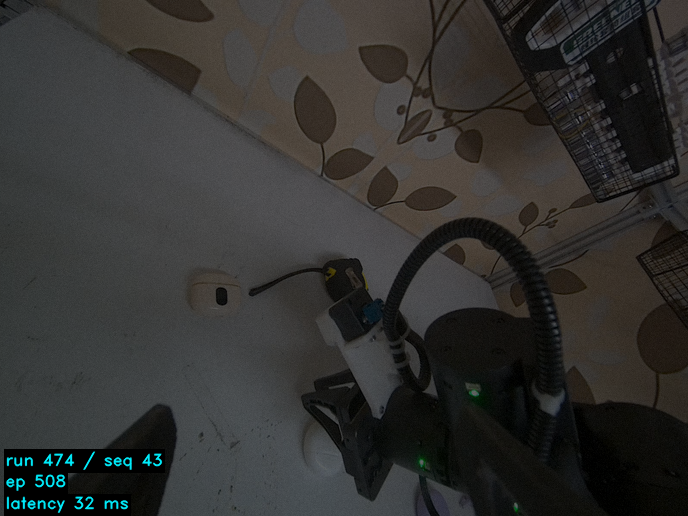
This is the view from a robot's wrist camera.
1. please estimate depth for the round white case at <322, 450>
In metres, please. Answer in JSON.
{"estimate_m": 0.306}
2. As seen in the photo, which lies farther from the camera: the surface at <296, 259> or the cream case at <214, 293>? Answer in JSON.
{"estimate": "surface at <296, 259>"}
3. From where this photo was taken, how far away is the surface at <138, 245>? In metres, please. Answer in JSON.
{"estimate_m": 0.285}
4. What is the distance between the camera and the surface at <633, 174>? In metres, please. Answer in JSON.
{"estimate_m": 0.463}
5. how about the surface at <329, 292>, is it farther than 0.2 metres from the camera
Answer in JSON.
{"estimate": true}
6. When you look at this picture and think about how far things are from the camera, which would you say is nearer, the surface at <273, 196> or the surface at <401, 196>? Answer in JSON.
{"estimate": "surface at <273, 196>"}
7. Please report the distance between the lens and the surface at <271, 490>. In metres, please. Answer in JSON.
{"estimate_m": 0.268}
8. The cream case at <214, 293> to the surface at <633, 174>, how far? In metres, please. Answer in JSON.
{"estimate_m": 0.600}
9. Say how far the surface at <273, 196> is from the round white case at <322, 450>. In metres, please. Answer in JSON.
{"estimate_m": 0.339}
